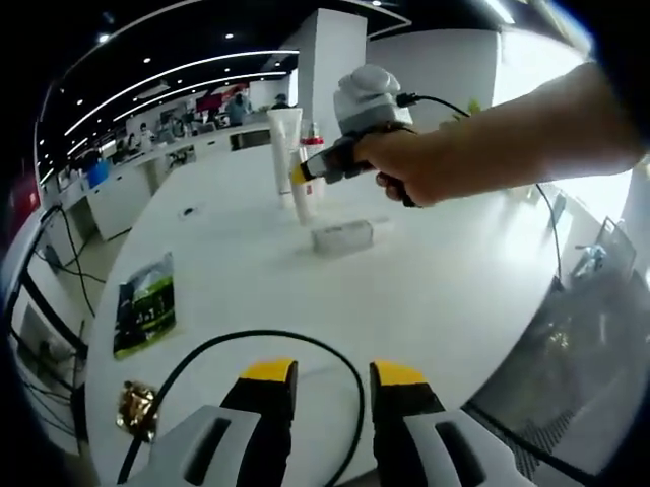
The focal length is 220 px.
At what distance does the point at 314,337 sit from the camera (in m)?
0.196

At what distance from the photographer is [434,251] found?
0.308 m

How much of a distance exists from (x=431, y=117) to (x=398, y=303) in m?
2.820

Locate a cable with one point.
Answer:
(272, 333)

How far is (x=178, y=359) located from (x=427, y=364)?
24.6 cm

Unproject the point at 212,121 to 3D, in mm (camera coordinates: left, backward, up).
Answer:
(2303, -2905, 2705)

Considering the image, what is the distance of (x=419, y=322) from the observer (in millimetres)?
212

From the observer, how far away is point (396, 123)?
17.9cm

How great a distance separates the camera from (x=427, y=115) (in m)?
2.044

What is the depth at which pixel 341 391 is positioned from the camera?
0.158m

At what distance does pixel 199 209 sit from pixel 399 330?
44.8 centimetres

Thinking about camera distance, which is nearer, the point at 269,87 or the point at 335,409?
the point at 335,409

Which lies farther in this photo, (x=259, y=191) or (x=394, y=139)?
(x=259, y=191)

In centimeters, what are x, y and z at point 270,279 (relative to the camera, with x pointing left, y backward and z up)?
(7.7, -25.0, -1.8)

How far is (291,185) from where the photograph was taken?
30.7 cm

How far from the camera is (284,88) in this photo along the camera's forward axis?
3.676m

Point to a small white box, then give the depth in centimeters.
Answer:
[341,237], 28.2 centimeters

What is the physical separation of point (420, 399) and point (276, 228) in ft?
1.035
